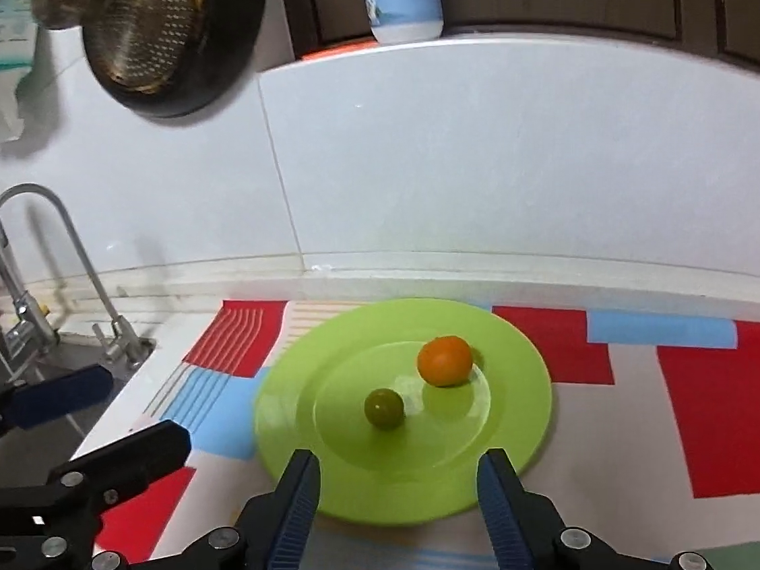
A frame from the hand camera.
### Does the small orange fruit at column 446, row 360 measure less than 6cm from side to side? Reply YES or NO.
YES

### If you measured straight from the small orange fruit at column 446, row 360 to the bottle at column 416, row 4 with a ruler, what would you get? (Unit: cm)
Estimated: 27.8cm.

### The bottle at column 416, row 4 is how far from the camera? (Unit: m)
0.237m.

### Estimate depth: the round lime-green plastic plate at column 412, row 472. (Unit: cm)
About 26.1cm.

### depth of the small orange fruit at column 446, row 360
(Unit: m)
Close to 0.294m.

